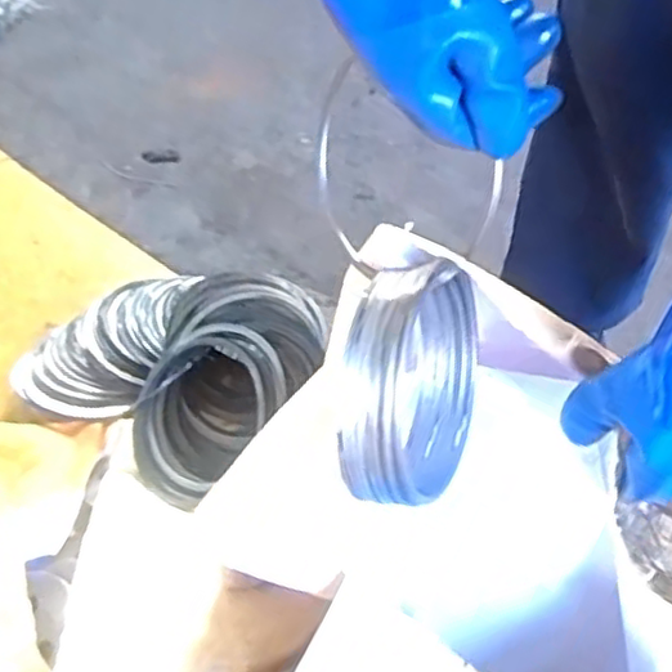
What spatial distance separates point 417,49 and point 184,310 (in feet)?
1.999

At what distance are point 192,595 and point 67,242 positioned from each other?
71.1 cm

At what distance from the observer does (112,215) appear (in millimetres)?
1261

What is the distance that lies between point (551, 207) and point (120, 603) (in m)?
0.503

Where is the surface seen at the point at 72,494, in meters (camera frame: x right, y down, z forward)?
(-0.266, 0.161, 0.826)

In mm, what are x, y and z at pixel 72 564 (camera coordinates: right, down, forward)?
(-244, 213, 759)

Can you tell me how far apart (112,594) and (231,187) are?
2.437ft

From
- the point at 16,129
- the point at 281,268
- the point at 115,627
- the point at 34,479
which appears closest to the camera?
the point at 115,627

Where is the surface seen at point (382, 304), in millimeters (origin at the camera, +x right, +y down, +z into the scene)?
(29, -19, 476)

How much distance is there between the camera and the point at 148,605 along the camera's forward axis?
26.93 inches

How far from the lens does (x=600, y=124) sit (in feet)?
2.057

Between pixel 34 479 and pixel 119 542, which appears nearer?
pixel 119 542

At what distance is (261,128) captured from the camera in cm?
141.5

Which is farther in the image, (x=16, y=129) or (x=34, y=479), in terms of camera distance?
(x=16, y=129)

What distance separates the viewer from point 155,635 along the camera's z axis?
658 mm

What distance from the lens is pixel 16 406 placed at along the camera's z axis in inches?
38.85

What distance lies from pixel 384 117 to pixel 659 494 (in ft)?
3.362

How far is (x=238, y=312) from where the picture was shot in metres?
0.852

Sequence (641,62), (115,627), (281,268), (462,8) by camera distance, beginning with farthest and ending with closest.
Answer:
(281,268)
(115,627)
(641,62)
(462,8)

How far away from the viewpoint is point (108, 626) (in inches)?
26.42

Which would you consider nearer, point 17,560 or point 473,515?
point 473,515

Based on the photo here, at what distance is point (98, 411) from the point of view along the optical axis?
0.922 metres

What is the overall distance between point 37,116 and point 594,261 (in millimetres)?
1198
